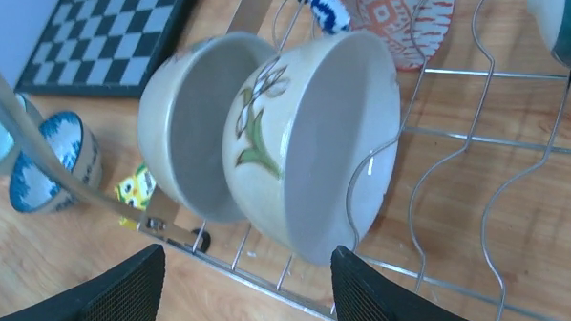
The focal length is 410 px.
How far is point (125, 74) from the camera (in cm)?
47.6
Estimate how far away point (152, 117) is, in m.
0.219
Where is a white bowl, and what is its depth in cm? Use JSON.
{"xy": [327, 98], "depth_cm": 20.7}
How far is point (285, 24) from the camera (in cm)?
40.0
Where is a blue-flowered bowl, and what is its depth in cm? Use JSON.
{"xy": [330, 14], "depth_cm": 22.0}
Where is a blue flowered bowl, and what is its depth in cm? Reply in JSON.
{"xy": [35, 189], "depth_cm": 46.4}
